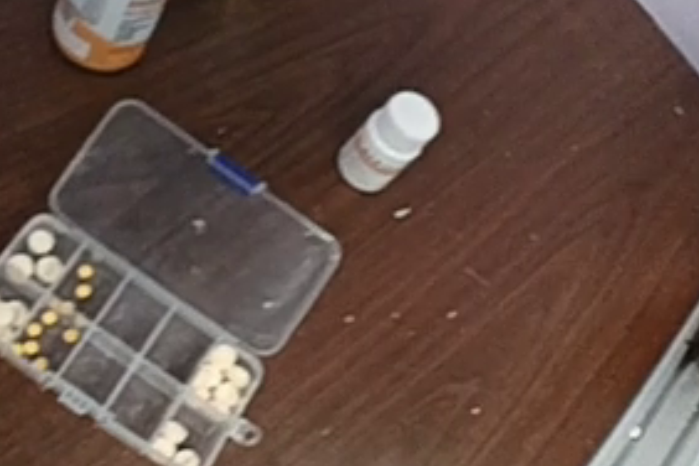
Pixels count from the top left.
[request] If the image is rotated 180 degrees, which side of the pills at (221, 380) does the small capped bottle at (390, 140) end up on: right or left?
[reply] left
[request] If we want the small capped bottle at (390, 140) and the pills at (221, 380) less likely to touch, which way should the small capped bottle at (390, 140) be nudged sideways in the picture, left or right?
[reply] right
